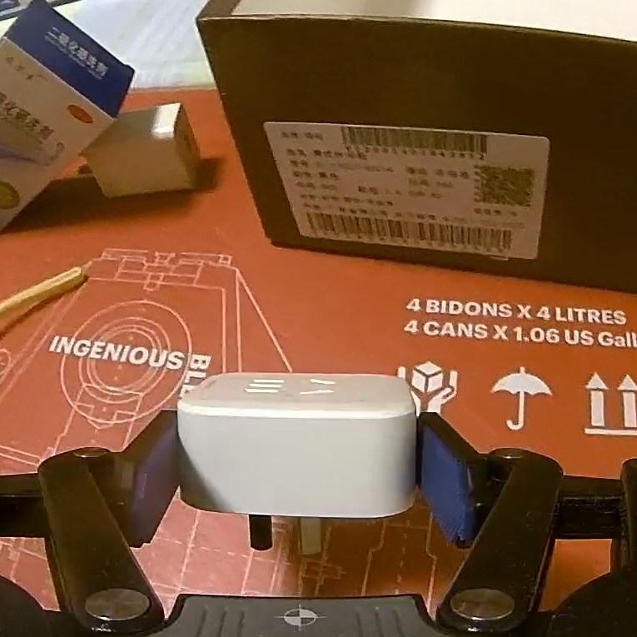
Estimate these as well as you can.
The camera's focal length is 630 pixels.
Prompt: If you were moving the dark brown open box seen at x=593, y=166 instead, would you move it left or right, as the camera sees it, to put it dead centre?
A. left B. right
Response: A. left

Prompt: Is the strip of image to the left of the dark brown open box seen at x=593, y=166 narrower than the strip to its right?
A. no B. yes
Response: A. no

